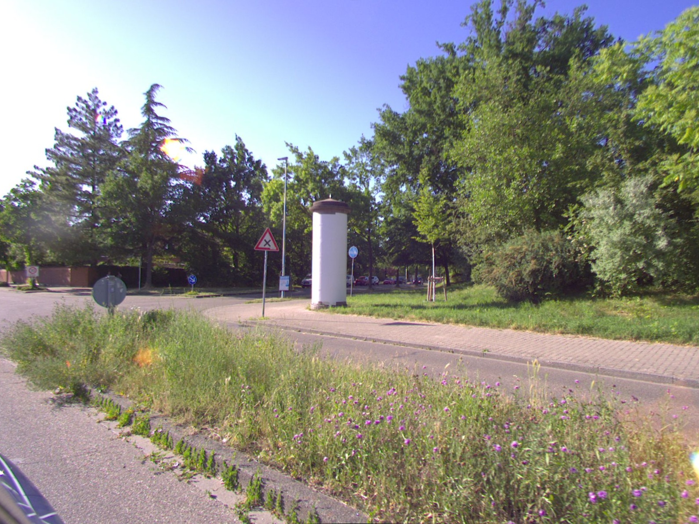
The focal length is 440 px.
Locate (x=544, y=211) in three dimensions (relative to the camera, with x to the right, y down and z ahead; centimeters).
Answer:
(885, -225, 1960)

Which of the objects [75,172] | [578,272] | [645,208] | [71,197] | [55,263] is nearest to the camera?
[645,208]

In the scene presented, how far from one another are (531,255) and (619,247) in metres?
3.04

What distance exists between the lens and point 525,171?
20.0m

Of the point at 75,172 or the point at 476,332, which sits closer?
the point at 476,332

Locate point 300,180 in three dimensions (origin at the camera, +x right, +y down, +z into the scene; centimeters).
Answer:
(-312, -508, 2795)

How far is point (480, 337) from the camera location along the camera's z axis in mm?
10178

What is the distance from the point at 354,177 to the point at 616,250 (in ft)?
110

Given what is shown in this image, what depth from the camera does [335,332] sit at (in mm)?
11360

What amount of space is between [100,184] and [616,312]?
1629 inches

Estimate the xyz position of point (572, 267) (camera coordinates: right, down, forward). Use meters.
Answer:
(7.06, 0.17, 13.61)

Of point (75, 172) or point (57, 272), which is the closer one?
point (75, 172)

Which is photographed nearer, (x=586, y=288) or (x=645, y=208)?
(x=645, y=208)

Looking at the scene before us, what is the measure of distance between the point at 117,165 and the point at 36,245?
1241 cm

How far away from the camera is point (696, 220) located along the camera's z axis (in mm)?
13342

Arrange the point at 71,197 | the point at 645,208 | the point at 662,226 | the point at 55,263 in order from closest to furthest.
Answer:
1. the point at 662,226
2. the point at 645,208
3. the point at 71,197
4. the point at 55,263

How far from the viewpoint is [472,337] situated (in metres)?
10.4

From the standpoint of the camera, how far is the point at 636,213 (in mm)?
11640

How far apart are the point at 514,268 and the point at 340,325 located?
20.7 feet

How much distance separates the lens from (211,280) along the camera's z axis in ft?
141

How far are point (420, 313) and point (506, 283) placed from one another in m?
3.66

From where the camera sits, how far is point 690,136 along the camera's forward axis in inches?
286

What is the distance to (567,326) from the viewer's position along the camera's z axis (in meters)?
10.7
